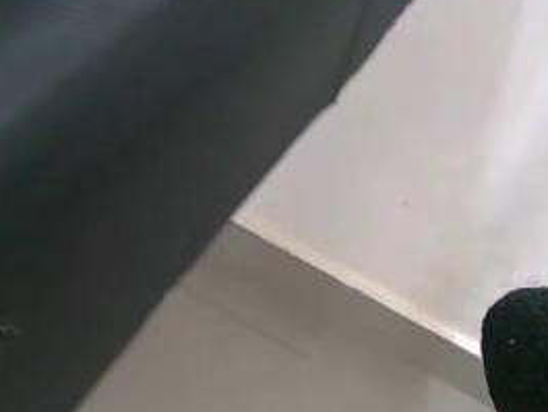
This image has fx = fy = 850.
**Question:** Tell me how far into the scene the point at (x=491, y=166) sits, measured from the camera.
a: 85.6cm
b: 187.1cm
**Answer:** a

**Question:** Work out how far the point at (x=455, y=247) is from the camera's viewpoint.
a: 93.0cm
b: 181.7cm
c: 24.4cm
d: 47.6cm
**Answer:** a

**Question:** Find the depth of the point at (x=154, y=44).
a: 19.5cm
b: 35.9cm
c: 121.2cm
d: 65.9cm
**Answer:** a

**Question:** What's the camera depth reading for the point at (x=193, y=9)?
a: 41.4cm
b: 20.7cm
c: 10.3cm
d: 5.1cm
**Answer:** b

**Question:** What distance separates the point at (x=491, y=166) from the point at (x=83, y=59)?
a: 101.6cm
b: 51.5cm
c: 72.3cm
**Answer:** c

